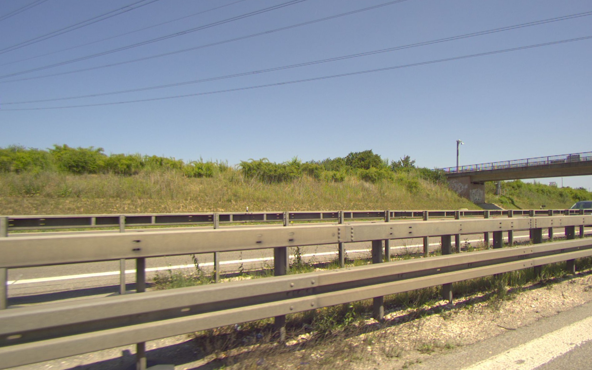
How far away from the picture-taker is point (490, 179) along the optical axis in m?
58.2

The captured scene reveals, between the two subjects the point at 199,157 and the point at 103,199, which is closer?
the point at 103,199

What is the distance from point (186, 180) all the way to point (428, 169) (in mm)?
40737

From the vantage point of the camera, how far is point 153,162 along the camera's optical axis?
100 ft

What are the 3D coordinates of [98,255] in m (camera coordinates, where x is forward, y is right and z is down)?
(2.29, -1.39, 0.48)

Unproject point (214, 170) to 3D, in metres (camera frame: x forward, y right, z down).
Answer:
(33.46, -8.31, -1.45)

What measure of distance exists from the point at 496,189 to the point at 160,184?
5525 centimetres

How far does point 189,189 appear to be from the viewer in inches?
1153

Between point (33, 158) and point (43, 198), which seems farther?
point (33, 158)

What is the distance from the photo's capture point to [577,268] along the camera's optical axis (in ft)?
22.9

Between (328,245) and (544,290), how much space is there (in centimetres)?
428

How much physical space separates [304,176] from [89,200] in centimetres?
2247

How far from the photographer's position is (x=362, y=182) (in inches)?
1658

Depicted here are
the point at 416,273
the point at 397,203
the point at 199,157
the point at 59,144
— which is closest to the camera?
the point at 416,273

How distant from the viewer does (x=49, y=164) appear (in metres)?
26.1

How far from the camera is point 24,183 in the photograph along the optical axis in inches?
896

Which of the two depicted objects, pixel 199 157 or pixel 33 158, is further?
pixel 199 157

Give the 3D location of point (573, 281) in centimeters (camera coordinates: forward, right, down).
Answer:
(590, 509, 170)

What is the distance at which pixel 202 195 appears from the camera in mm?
29239

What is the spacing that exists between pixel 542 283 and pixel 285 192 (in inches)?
1145

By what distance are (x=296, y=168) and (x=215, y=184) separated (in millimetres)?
11029

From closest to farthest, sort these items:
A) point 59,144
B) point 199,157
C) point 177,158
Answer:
point 59,144 → point 177,158 → point 199,157

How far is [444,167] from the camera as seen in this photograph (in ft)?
183
